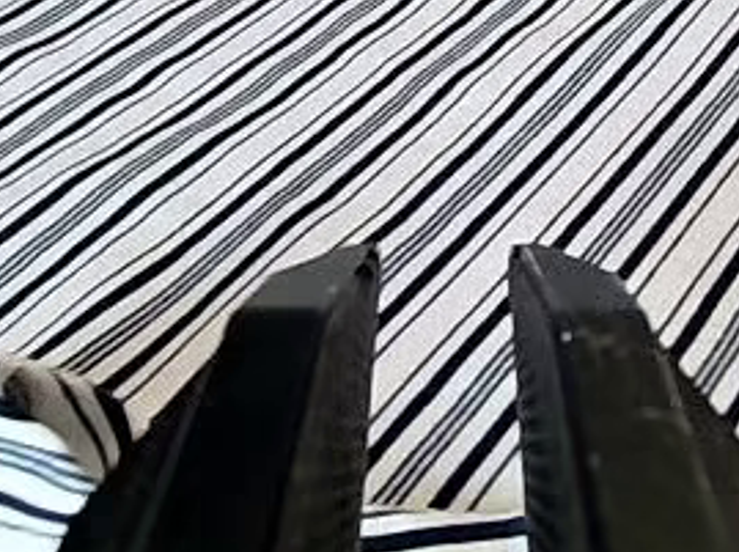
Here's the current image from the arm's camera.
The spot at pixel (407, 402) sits 19.0 centimeters from the camera.
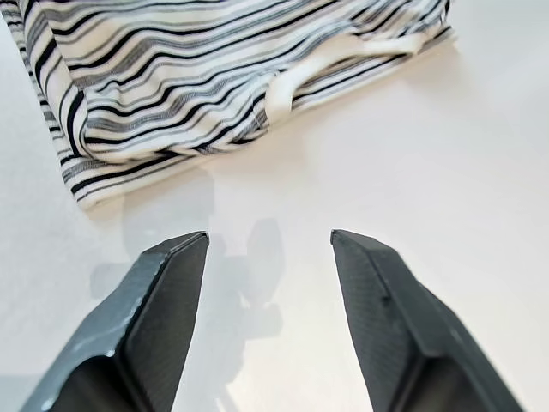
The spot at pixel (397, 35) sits 23.1 centimeters from the camera.
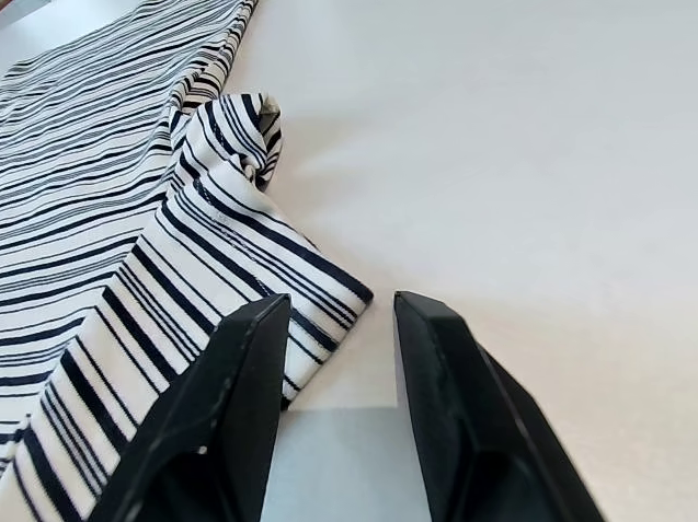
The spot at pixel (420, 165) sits 13.4 centimeters from the camera.
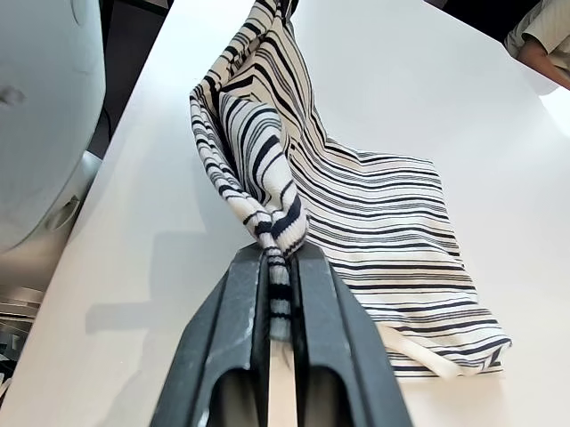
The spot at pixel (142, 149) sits 23.4 centimeters from the camera.
